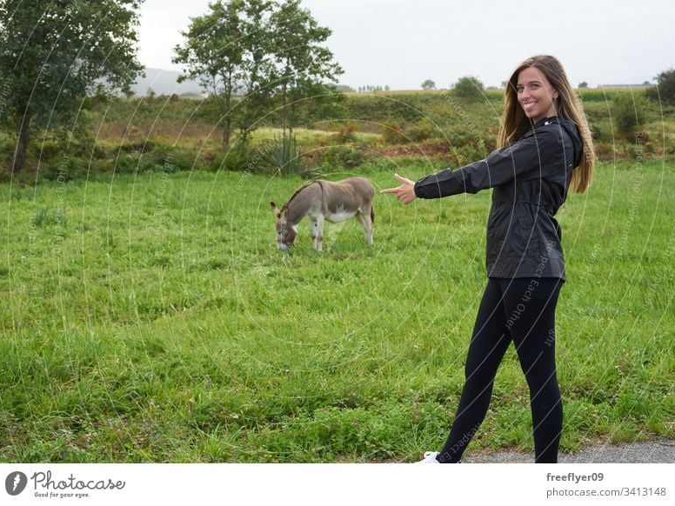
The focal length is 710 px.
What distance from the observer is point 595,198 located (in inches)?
506

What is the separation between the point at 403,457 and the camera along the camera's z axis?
484 cm

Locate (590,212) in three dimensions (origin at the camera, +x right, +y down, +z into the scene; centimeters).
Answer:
(411, -66, 1160)

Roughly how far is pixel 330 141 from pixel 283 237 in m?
1.52

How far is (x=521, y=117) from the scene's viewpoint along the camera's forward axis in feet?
14.1

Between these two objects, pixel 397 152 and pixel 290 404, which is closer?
pixel 290 404

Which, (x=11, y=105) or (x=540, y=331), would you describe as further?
(x=11, y=105)

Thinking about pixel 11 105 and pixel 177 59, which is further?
pixel 11 105

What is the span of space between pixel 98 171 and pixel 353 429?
876 centimetres

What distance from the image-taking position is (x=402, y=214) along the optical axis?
435 inches

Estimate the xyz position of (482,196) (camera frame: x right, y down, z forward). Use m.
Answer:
(2.56, -0.99, 12.58)

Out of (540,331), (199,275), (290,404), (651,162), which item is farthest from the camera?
(651,162)

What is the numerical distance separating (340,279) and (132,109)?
15.3 ft

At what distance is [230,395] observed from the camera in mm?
5400

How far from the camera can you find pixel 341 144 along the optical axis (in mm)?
8367

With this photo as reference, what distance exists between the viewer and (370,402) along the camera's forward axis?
548 cm

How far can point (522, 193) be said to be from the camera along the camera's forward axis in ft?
12.7

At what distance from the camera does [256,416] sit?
17.2 ft

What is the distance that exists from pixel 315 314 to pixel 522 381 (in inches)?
84.9

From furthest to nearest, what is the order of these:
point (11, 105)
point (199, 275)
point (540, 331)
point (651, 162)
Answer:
point (651, 162)
point (11, 105)
point (199, 275)
point (540, 331)

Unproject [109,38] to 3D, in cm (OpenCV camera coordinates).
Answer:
(-311, -292, 969)

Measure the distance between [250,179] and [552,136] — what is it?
6542 millimetres

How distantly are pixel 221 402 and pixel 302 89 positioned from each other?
3011 mm
